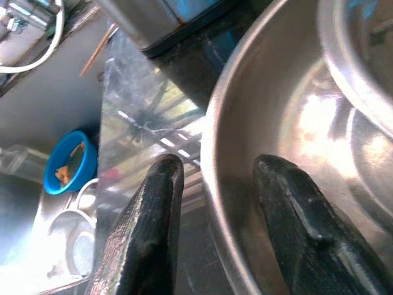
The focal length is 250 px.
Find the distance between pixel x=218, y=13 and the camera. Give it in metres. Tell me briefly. The camera is 0.200 m from pixel x=218, y=13.
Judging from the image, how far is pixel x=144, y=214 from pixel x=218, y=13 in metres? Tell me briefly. ~0.189 m
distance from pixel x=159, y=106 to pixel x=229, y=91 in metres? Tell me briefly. I'd say 0.093 m.
